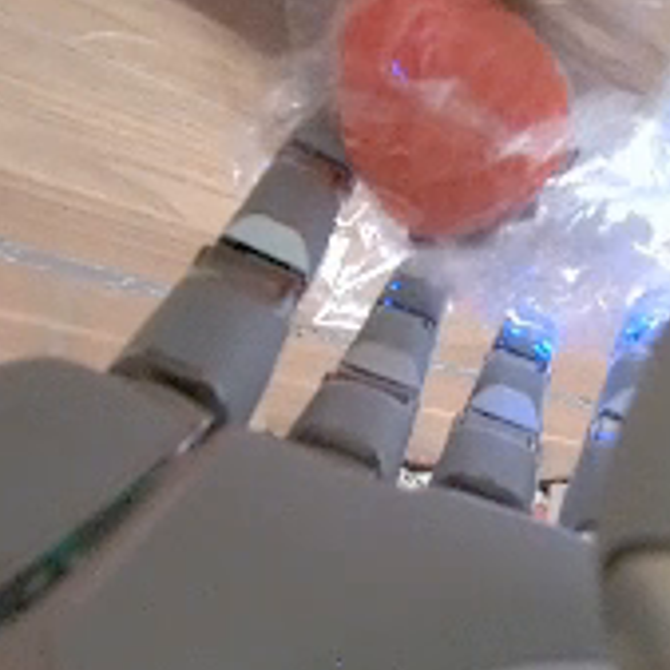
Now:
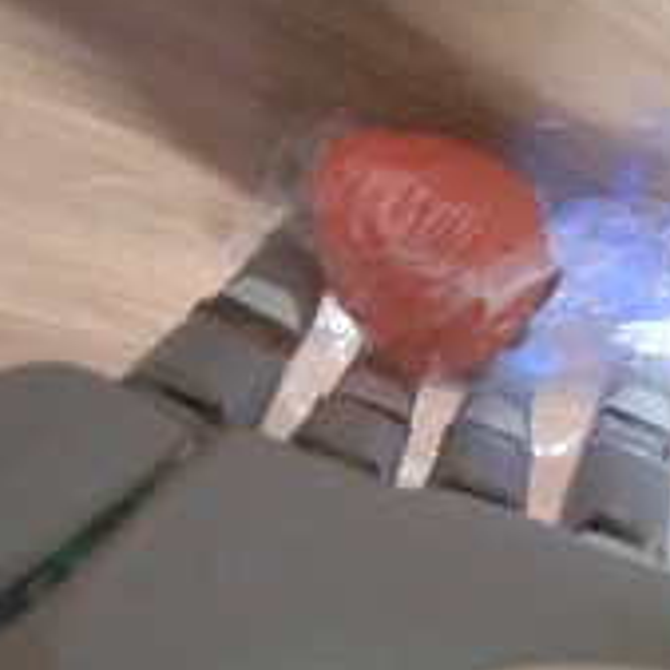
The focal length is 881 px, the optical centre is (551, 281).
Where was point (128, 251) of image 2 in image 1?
[127, 112]
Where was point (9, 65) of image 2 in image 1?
out of view
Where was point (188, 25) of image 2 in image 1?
out of view
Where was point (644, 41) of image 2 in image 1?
out of view
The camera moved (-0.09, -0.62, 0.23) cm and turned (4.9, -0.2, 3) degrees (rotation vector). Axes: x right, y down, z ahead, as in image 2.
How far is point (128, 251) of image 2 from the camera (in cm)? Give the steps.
In image 1: (127, 112)
Lens distortion: small, but non-square pixels can throw off triangulation
Depth ≈ 17.8 cm
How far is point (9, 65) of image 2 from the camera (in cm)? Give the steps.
In image 1: out of view, so can't triangulate
Depth ≈ 12.9 cm
